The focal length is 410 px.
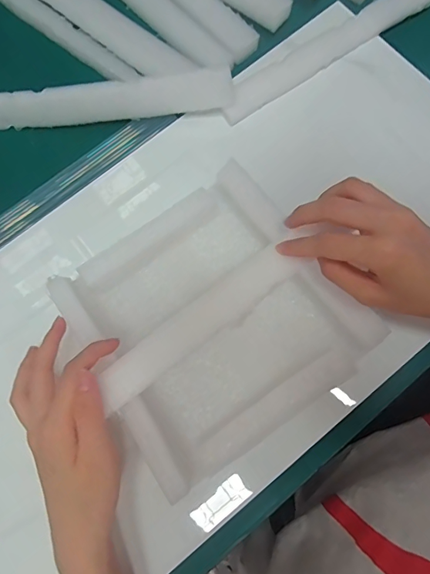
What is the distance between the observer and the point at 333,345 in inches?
12.24

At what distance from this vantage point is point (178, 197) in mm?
397

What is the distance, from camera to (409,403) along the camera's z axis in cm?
37.3

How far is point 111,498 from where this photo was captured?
0.834 ft

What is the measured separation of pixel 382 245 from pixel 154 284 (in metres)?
0.180

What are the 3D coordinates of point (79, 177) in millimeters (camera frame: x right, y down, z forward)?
(-130, -106, 397)

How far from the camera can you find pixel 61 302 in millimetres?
305

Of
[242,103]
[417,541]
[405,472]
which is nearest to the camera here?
[417,541]

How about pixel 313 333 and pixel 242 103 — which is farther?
pixel 242 103

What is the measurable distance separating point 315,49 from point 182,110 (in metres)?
0.140

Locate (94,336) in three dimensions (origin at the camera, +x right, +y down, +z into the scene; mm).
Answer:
(-86, 36, 298)

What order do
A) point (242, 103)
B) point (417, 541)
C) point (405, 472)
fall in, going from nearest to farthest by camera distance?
point (417, 541), point (405, 472), point (242, 103)

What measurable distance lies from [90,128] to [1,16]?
0.181 metres

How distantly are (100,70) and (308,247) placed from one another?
296mm

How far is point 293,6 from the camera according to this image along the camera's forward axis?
1.302 ft

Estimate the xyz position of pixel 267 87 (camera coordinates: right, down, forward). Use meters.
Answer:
(0.050, -0.187, 0.381)

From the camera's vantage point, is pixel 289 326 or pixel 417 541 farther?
pixel 289 326

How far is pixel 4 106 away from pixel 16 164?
5.3 centimetres

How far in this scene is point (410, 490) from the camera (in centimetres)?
26.7

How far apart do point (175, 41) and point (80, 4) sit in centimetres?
10.3

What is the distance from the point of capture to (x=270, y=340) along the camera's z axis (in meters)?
0.316

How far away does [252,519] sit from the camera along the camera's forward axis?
0.346m

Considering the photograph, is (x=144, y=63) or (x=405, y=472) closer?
(x=405, y=472)
